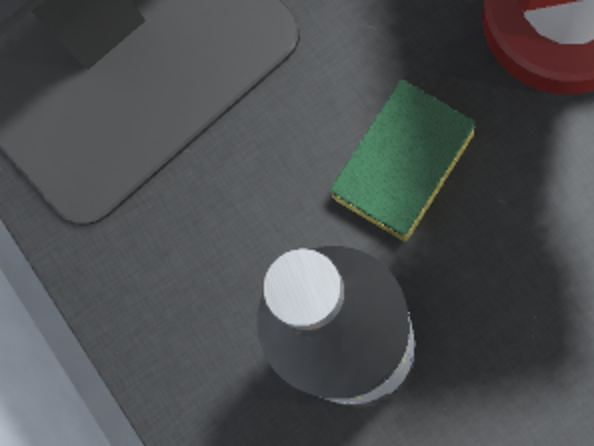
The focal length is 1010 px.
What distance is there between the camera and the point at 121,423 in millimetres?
1391

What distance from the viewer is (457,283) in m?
0.686

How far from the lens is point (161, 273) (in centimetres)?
71.6

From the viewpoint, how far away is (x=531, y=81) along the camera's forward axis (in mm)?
694

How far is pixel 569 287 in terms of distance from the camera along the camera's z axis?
675mm

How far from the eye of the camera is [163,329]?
0.708 meters

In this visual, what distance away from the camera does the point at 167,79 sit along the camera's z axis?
73.5 cm
